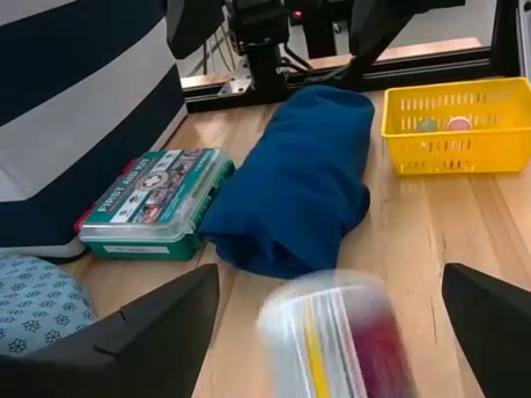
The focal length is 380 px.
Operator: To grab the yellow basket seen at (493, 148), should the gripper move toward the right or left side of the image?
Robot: right
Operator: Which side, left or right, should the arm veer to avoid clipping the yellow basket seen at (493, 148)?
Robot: left
